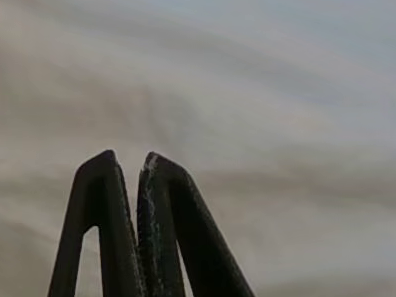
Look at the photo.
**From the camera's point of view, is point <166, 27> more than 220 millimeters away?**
yes

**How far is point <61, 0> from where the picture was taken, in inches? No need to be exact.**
16 inches

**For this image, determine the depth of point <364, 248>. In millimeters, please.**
321 millimeters

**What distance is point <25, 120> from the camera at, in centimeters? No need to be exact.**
36 centimeters

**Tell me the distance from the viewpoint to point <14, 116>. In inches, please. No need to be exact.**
14 inches

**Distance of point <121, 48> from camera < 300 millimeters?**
no

